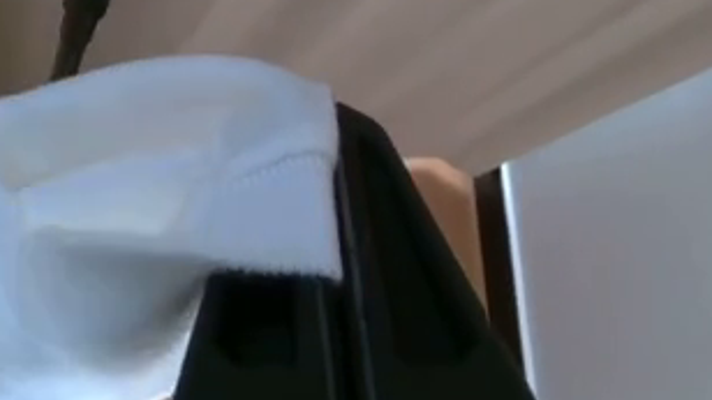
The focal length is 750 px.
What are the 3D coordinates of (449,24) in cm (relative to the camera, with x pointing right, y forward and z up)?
(12.1, 101.3, 23.4)

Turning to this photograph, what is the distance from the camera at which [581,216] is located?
1464 millimetres

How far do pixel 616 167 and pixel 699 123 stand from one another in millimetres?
173

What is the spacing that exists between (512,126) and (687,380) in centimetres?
50.4

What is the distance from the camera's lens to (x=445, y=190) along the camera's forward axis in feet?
5.537

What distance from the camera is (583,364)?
57.05 inches

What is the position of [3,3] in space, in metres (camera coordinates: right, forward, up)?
(-0.462, 0.926, 0.258)

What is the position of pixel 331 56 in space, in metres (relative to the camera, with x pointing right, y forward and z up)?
(-0.038, 1.095, 0.209)

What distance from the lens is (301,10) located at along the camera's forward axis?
961 mm

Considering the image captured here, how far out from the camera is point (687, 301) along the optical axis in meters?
1.266

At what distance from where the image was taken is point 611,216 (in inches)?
55.30

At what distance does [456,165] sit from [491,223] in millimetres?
149

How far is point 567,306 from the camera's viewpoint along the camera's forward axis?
1.488m

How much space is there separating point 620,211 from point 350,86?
1.758 ft

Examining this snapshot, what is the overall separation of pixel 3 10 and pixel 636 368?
3.762ft

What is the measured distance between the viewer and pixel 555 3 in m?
0.976

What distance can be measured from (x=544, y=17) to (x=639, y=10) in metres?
0.115

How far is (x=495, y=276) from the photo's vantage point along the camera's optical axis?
1.663 meters
